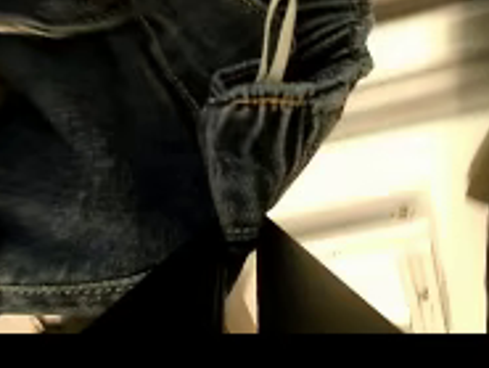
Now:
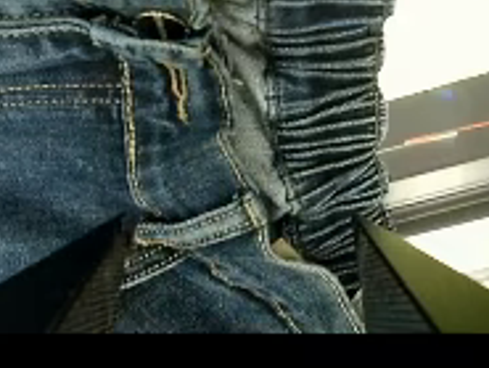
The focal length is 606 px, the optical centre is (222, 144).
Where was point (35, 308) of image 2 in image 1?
on the gripper
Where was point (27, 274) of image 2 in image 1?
on the gripper
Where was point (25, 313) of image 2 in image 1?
on the gripper
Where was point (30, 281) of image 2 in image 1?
on the gripper
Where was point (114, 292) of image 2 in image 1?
on the gripper
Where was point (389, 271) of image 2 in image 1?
on the gripper
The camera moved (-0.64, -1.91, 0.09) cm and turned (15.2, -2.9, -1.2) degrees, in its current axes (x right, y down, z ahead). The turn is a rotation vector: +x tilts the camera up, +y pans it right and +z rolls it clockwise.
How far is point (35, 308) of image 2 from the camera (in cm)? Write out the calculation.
Same point in image 1: it moves with the camera, so can't triangulate
Estimated depth ~ 10.9 cm
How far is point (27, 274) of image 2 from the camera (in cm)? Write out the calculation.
Same point in image 1: it moves with the camera, so can't triangulate
Estimated depth ~ 12.3 cm
